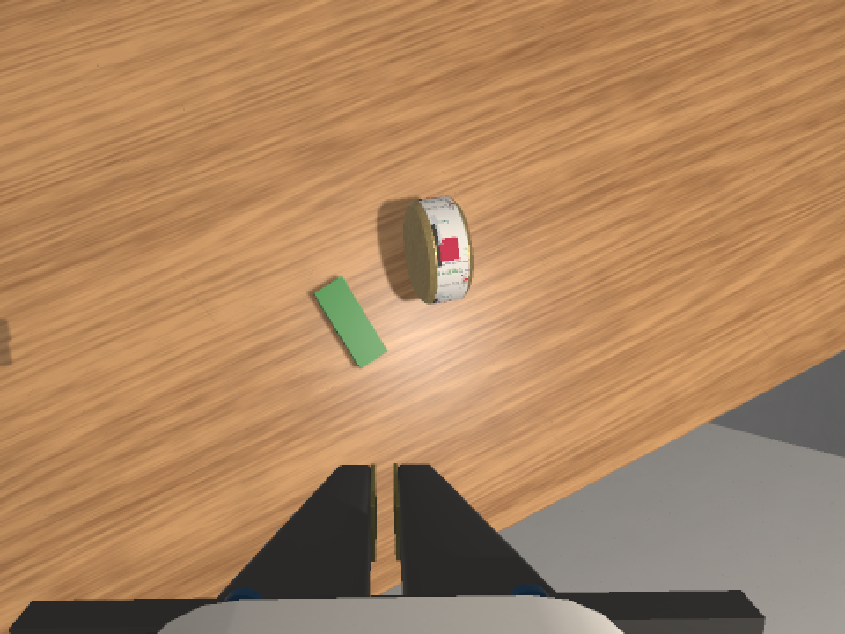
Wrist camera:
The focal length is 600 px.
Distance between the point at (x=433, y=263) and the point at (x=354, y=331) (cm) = 9.9 centimetres
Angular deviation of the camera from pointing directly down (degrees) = 14 deg
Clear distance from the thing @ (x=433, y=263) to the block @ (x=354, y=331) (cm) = 4.6 centimetres
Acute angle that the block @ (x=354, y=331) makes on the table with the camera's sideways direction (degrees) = 58 deg
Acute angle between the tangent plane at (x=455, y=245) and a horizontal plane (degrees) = 1 deg
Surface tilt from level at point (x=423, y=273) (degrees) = 89 deg
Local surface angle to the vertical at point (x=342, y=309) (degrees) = 90 deg
